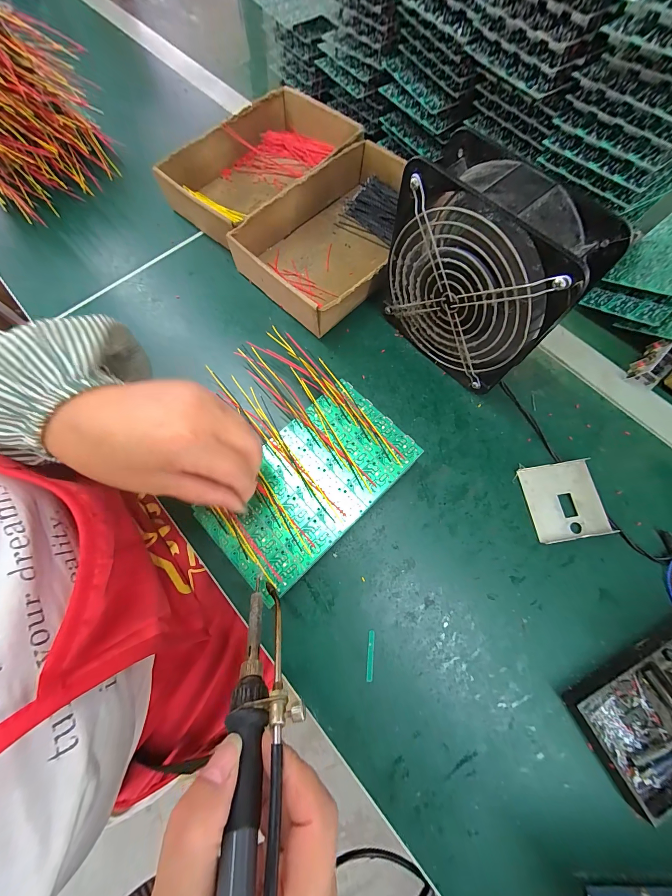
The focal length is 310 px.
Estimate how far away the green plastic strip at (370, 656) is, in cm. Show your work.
Endpoints: (371, 629), (369, 683)
Actual size ≈ 4.3 cm
Apparent size = √((371 − 369)² + (683 − 629)²) = 54 px
Distance = focal length × actual size ÷ apparent size = 310 × 4.3 ÷ 54 = 24.7 cm
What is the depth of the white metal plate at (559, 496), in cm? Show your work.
Endpoints: (552, 464), (578, 539)
Actual size ≈ 7.3 cm
Apparent size = √((578 − 552)² + (539 − 464)²) = 79 px
Distance = focal length × actual size ÷ apparent size = 310 × 7.3 ÷ 79 = 28.6 cm
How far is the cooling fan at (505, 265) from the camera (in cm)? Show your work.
Endpoints: (576, 187), (418, 351)
Actual size ≈ 20.0 cm
Apparent size = √((576 − 418)² + (351 − 187)²) = 228 px
Distance = focal length × actual size ÷ apparent size = 310 × 20.0 ÷ 228 = 27.2 cm
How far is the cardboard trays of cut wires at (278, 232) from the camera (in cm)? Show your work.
Endpoints: (209, 130), (377, 288)
Actual size ≈ 28.3 cm
Apparent size = √((377 − 209)² + (288 − 130)²) = 231 px
Distance = focal length × actual size ÷ apparent size = 310 × 28.3 ÷ 231 = 38.0 cm
